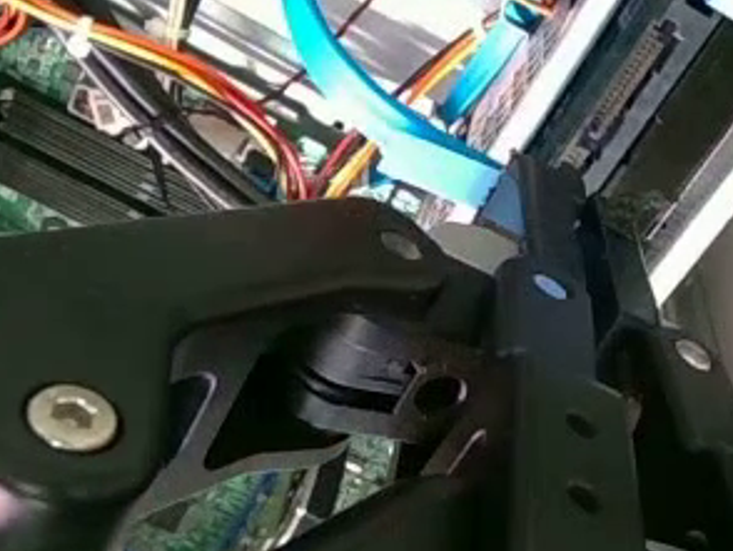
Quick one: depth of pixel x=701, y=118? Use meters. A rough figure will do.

0.17 meters

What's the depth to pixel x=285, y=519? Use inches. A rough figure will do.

13 inches

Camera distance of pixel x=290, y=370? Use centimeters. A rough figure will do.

11 centimeters

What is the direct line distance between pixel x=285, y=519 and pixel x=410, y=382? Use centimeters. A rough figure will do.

24 centimeters

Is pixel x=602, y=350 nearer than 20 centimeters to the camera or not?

yes

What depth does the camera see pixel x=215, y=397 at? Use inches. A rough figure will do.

4 inches

